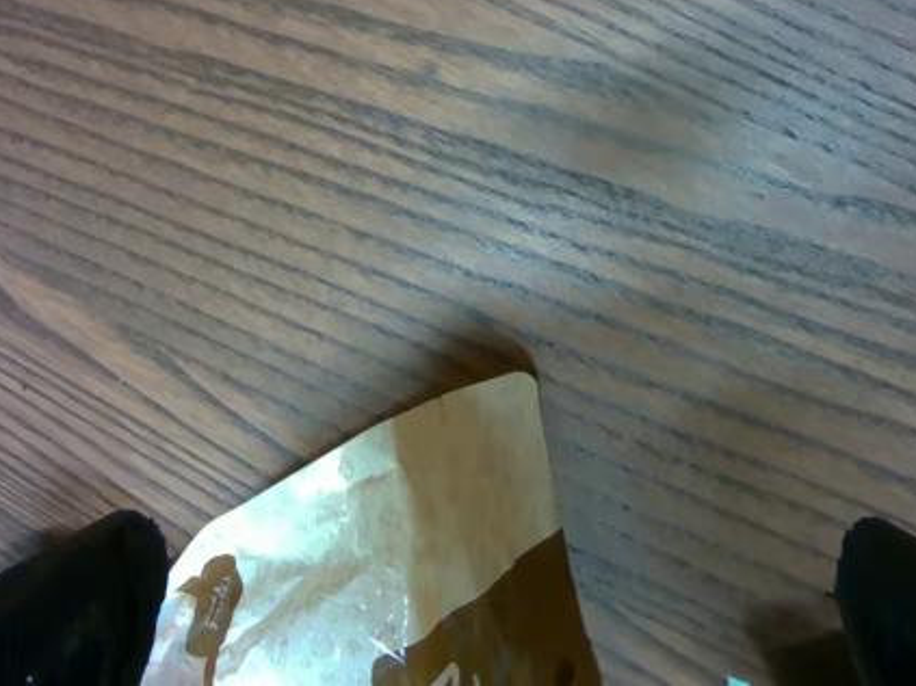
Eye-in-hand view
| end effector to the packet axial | 0.034 m. |
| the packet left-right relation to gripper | Left. |
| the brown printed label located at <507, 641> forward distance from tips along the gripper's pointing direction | 0.037 m. |
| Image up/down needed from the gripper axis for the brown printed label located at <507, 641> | Down. |
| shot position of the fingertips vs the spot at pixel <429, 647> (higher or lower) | Higher. |
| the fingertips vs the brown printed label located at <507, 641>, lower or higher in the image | Higher. |
